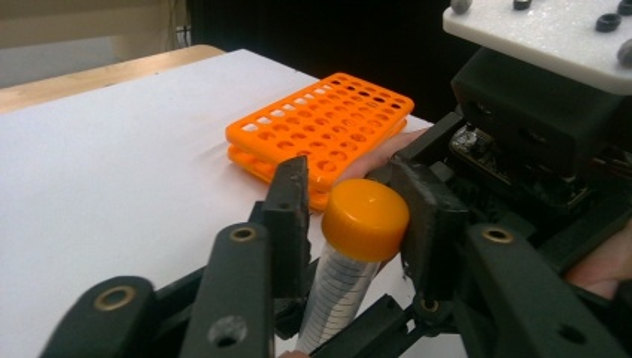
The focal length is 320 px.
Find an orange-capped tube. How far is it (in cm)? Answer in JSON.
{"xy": [365, 217], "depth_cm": 7.6}
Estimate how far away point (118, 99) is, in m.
0.407
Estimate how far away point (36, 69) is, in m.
1.678
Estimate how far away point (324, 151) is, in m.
0.306
